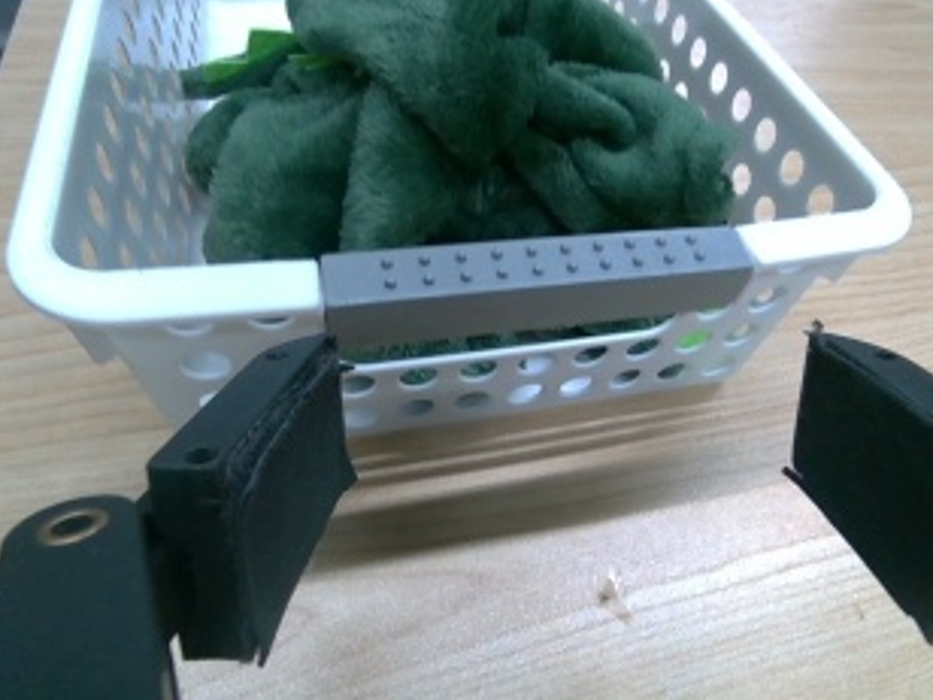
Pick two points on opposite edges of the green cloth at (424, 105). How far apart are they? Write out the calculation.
True span ≈ 13.9 cm
Edge pixels: (198, 124), (669, 86)
Apparent span = √((669 - 198)² + (124 - 86)²) = 473 px
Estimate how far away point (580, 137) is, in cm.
17.7
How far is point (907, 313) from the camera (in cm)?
23.2
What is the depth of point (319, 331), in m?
0.107
